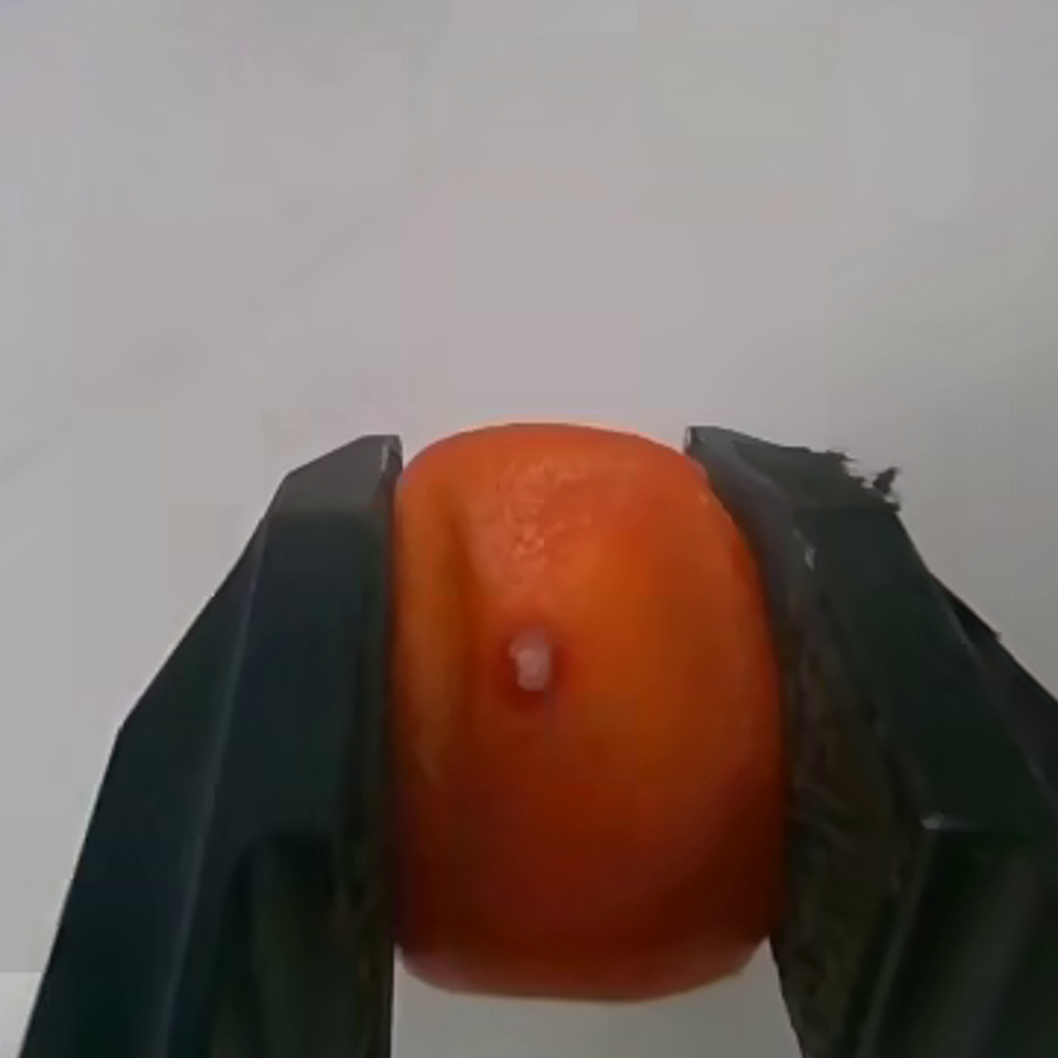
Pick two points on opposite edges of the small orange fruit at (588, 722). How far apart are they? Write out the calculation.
Physical size ≈ 3.9 cm
Edge pixels: (581, 426), (595, 996)
Size in the image = sqrt((595 - 581)^2 + (996 - 426)^2) = 570 px
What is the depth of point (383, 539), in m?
0.078
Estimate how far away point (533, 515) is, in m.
0.081
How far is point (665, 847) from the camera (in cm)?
7.0
